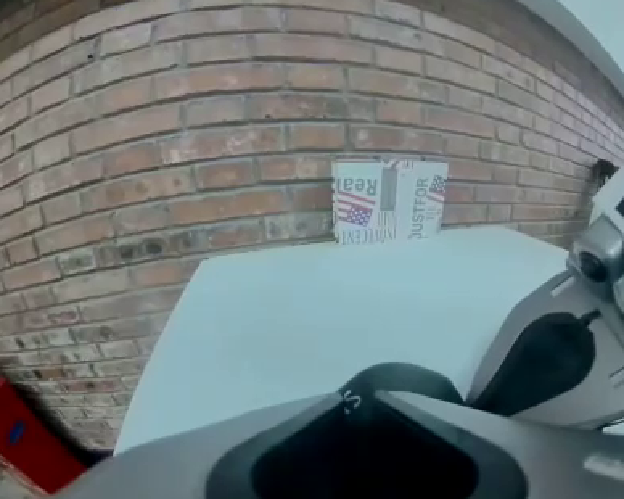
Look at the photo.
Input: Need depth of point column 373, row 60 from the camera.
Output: 432 millimeters
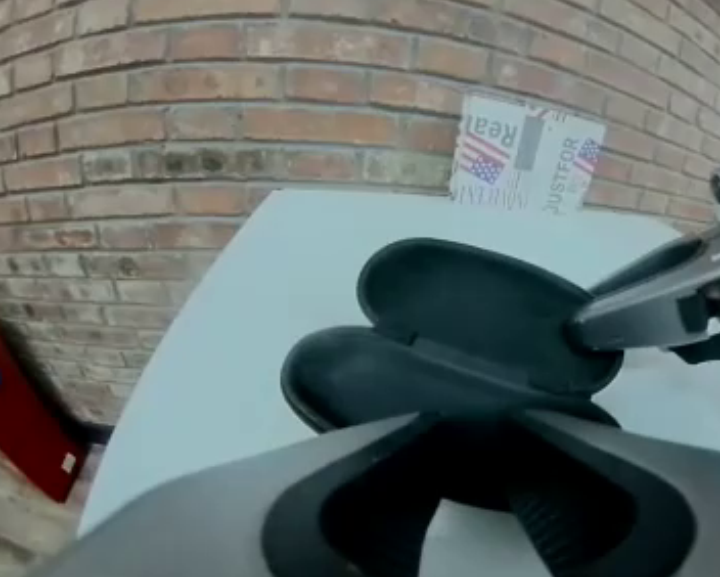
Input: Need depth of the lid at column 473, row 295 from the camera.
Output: 158 millimeters
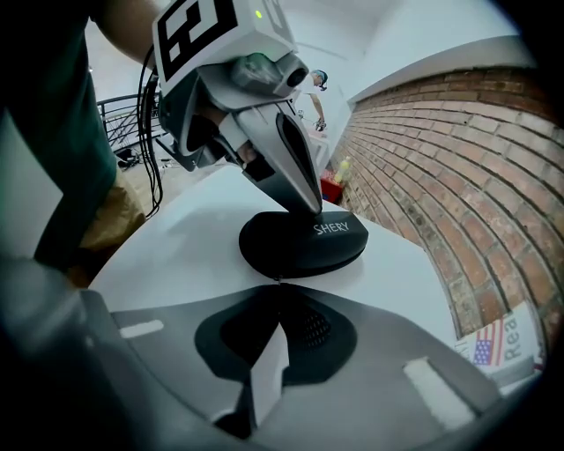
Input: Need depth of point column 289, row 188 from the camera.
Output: 94 millimeters
